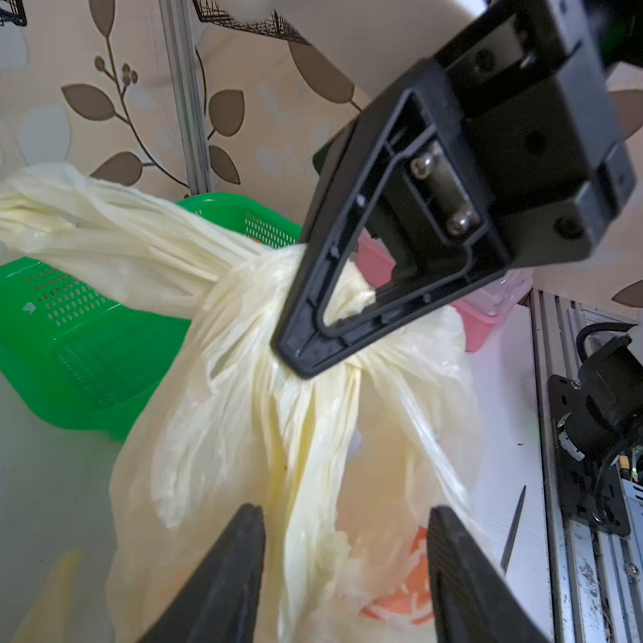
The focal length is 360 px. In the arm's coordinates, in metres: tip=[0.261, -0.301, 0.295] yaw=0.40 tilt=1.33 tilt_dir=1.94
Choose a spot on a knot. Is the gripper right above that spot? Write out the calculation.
Knot: pixel (246, 278)
Where the gripper would land: below the image
Error right in the image ≈ -0.035 m
Error up in the image ≈ 0.049 m
Image right, in the arm's axes = (cos(yaw), sin(yaw)) = (cos(0.40), sin(0.40)) = (0.921, 0.389)
Image up, in the arm's axes = (-sin(yaw), cos(yaw)) = (-0.389, 0.921)
Move = error right · image right + error up · image up = -0.035 · (0.921, 0.389) + 0.049 · (-0.389, 0.921) = (-0.051, 0.032) m
New position = tip + move = (0.261, -0.301) + (-0.051, 0.032) = (0.210, -0.269) m
Length of the move = √((-0.051)² + 0.032²) = 0.060 m
Lined up (within 0.02 m)? 0.060 ≥ 0.02, so no
